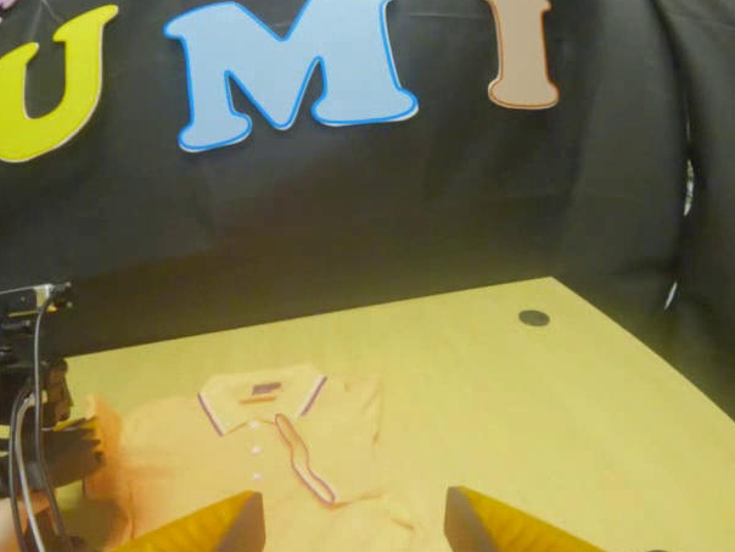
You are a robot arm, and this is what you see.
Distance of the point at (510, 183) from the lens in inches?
About 25.3 in.
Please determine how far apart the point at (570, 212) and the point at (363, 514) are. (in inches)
About 27.3 in.
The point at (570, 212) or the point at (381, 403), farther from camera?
It would be the point at (570, 212).
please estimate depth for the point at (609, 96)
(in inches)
Approximately 22.0 in.
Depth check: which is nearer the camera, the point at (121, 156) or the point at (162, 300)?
The point at (121, 156) is nearer.
